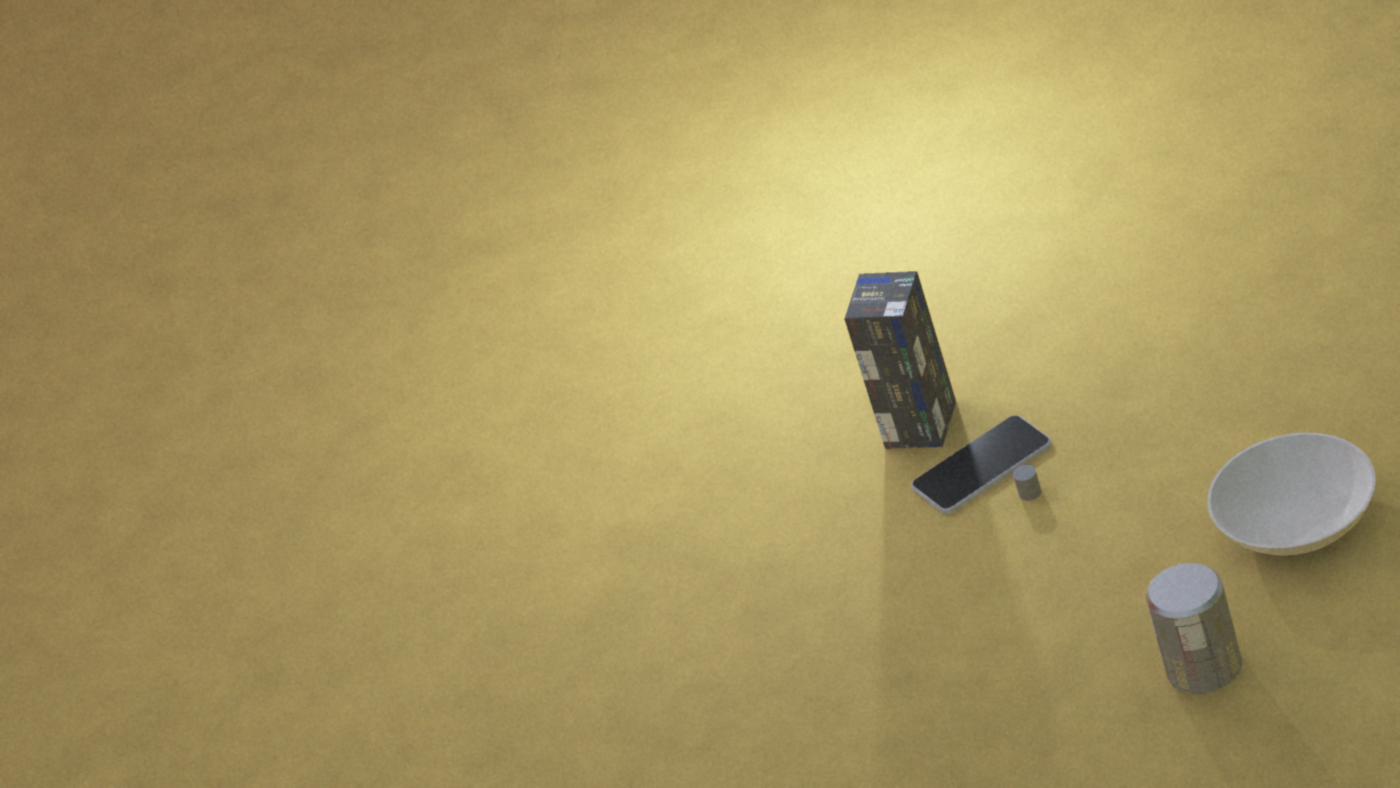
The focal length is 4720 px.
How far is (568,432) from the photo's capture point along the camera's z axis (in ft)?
16.585

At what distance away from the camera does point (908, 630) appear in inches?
184.17

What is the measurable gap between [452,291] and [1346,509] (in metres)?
1.153

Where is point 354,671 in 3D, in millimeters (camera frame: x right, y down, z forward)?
(-355, 285, 4850)

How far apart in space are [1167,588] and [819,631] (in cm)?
41.1

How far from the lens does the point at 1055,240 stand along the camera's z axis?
5.087 m

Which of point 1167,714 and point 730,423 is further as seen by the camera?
point 730,423

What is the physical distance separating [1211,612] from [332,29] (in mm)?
1750

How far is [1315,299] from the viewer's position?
4900mm

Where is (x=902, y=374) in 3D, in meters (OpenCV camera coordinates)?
(0.207, -0.020, 4.819)

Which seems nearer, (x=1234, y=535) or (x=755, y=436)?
(x=1234, y=535)

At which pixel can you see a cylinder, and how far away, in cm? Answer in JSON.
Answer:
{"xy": [1027, 482], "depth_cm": 476.2}

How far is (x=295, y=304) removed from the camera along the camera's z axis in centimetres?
536.0

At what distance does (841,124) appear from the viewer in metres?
5.348

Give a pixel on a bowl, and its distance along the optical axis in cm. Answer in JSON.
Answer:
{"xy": [1292, 493], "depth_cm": 467.7}

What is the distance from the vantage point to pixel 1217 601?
14.569ft

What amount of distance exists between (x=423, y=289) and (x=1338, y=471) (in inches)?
45.83

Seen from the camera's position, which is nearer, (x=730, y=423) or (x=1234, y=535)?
(x=1234, y=535)

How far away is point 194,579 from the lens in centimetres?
503.1
